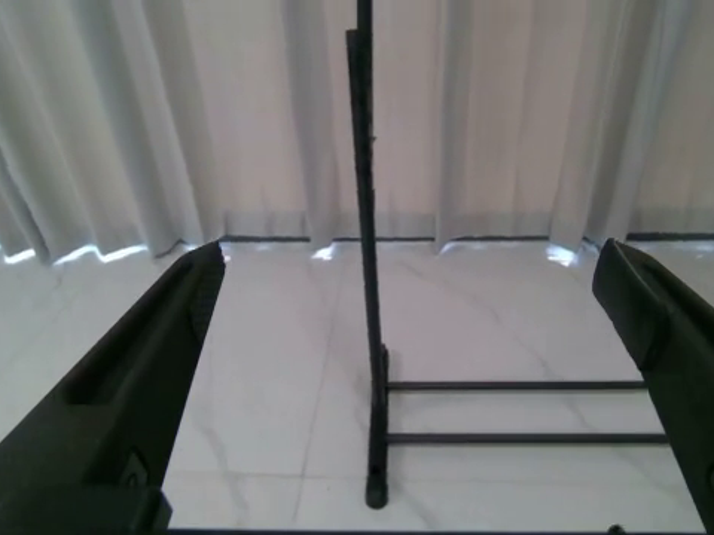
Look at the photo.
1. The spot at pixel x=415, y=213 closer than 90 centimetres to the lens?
no
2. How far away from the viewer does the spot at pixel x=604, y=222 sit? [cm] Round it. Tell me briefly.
The camera is separated from the spot at pixel x=604, y=222 by 150 centimetres.
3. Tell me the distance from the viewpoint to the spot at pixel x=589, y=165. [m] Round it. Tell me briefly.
The distance from the camera to the spot at pixel x=589, y=165 is 1.40 metres.
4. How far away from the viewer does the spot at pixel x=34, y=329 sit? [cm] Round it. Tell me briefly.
Relative to the camera, the spot at pixel x=34, y=329 sits at a depth of 134 centimetres.
